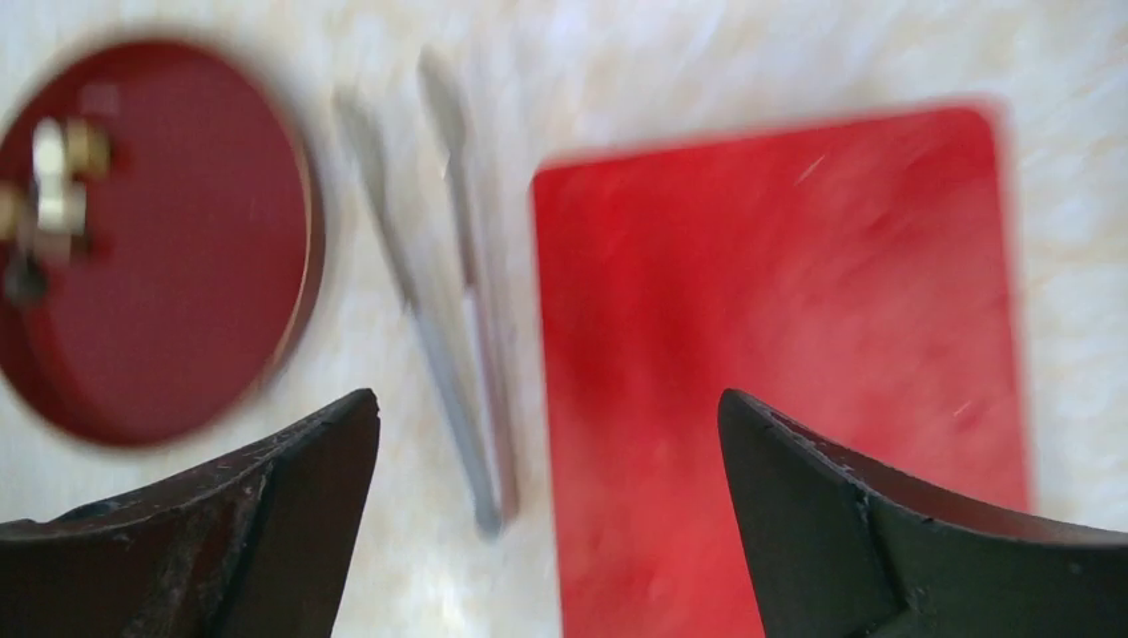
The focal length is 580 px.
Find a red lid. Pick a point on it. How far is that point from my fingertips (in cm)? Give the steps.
Where the fingertips would meet: pixel (549, 402), depth ≈ 14.9 cm
Red lid: pixel (166, 322), depth ≈ 41.7 cm
Ahead = object depth - fingertip depth = 41.7 - 14.9 = 26.8 cm
Right of the fingertips ≈ -28.7 cm
Down from the fingertips ≈ -2.1 cm
Distance = √(ahead² + right² + down²) = √(26.8² + (-28.7)² + (-2.1)²) = 39.3 cm
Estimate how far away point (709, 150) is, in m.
0.26
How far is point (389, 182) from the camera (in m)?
0.38
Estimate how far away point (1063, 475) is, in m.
0.28
